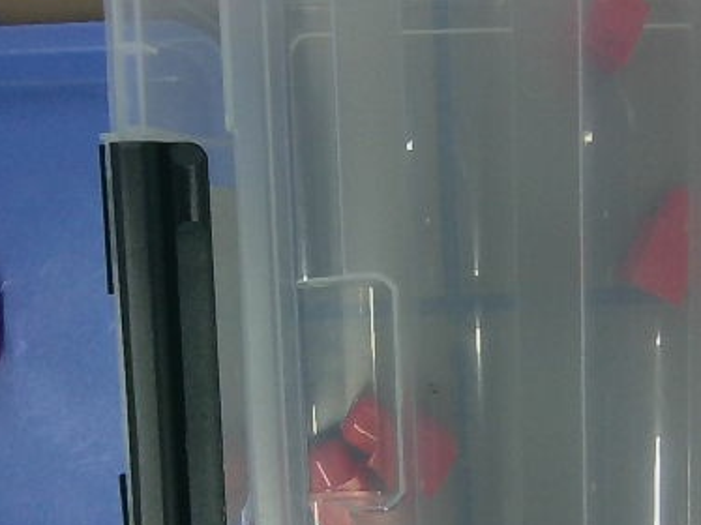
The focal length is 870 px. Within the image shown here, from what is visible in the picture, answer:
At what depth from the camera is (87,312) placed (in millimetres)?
485

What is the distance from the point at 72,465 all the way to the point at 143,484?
20.0 cm

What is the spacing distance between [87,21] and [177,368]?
0.793ft

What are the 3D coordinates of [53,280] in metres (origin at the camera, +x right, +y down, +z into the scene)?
(-0.162, 0.010, 0.485)

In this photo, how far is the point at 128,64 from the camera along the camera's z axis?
1.004 feet

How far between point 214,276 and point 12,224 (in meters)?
0.208

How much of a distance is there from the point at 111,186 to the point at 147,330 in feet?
0.170

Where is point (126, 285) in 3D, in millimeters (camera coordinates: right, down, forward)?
(-78, 8, 308)

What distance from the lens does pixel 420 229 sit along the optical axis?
473mm

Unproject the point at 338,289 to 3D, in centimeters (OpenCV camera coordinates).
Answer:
(-0.7, 1.5, 47.6)

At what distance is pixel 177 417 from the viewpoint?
1.034 ft

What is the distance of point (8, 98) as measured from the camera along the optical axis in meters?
0.478

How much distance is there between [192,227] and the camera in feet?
1.030

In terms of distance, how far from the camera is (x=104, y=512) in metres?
0.493

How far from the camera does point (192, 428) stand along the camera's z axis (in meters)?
0.319

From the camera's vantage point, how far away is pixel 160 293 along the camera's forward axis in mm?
310
